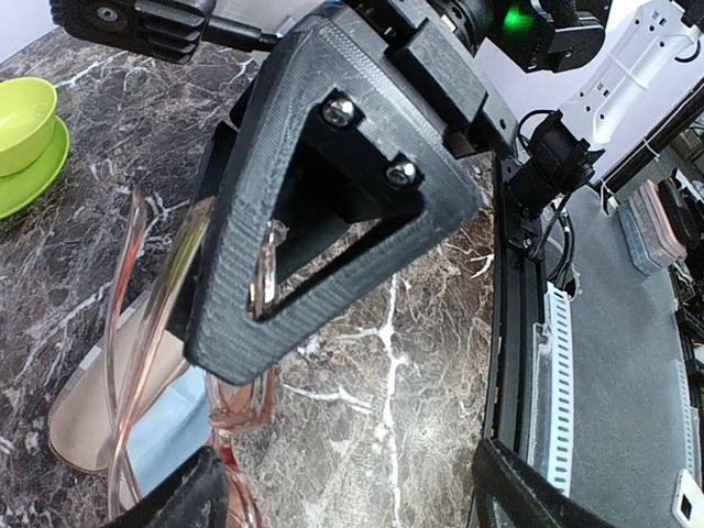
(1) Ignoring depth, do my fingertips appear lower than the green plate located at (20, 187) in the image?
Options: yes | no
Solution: yes
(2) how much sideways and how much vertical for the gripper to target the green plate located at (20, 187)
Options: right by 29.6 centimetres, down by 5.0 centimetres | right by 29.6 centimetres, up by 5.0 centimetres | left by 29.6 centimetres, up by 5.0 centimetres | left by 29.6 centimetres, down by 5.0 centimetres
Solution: left by 29.6 centimetres, up by 5.0 centimetres
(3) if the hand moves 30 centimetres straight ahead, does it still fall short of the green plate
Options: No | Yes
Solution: No
